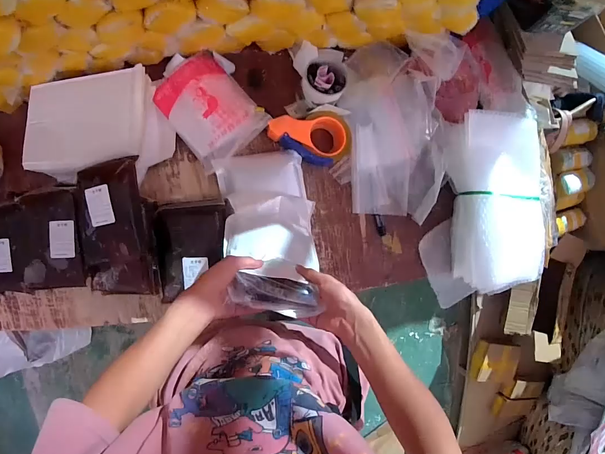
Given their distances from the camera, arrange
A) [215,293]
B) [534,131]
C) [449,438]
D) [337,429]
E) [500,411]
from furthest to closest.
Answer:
[500,411] > [534,131] > [215,293] > [449,438] > [337,429]

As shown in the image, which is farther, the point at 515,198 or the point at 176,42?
the point at 515,198

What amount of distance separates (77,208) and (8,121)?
1.249 ft

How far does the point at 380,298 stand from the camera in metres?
1.450

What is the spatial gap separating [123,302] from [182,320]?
0.322 metres

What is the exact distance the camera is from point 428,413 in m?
0.360

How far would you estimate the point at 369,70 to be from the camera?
0.685 meters

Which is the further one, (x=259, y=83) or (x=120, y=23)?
(x=259, y=83)

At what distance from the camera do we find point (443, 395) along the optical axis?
1533 mm

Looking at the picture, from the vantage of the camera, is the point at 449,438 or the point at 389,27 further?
the point at 389,27

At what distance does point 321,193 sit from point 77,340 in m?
1.205

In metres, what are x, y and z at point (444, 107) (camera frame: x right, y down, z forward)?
(0.327, -0.266, 0.695)

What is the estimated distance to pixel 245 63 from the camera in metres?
0.691

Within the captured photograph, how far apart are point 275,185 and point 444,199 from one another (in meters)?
0.384

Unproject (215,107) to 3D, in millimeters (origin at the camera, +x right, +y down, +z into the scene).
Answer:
(-163, -236, 627)

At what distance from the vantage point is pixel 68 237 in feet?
1.691

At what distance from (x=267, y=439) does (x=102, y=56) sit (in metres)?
0.703

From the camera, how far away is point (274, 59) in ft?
2.299

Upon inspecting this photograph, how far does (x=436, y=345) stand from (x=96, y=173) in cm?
160.3

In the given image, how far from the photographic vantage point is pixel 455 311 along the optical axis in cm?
153.2

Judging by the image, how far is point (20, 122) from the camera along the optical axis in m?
0.590

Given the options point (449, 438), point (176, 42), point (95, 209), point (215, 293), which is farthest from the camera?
point (176, 42)

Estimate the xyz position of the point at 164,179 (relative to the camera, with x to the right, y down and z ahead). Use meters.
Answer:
(-0.282, -0.101, 0.665)
